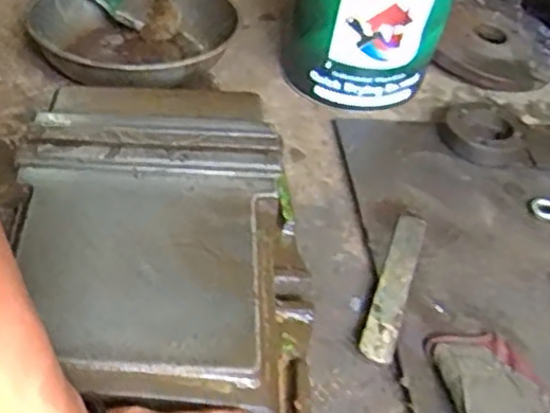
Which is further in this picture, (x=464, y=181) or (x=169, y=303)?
(x=464, y=181)

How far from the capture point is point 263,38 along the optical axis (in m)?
0.92

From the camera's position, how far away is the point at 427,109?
846mm

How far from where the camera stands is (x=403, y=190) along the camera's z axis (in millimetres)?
728

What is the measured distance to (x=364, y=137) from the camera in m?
0.79

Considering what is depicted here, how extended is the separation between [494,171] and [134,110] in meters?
0.38

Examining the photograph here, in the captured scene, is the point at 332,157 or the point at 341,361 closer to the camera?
the point at 341,361

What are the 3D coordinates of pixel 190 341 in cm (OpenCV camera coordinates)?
(-5.2, 8.1, 42.2)

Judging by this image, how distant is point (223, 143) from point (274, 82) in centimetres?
32.8

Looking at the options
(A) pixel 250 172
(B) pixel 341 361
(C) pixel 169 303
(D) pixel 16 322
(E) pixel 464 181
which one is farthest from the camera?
(E) pixel 464 181

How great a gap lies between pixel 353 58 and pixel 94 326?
1.539ft

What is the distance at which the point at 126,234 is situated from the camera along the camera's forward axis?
0.48m

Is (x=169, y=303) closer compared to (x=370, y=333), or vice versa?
(x=169, y=303)

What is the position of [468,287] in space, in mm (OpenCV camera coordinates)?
(161, 70, 647)

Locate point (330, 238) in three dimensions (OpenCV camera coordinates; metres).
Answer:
(0.049, 0.030, 0.686)

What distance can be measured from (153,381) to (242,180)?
177mm

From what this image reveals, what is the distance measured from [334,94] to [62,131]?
0.37 metres

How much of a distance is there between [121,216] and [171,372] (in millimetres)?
130

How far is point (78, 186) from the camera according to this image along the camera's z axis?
0.51 meters

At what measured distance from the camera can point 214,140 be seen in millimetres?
549

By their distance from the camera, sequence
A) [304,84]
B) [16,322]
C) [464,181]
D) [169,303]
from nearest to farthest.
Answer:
[16,322] → [169,303] → [464,181] → [304,84]

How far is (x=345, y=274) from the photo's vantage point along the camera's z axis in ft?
2.14

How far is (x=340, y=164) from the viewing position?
0.76 metres
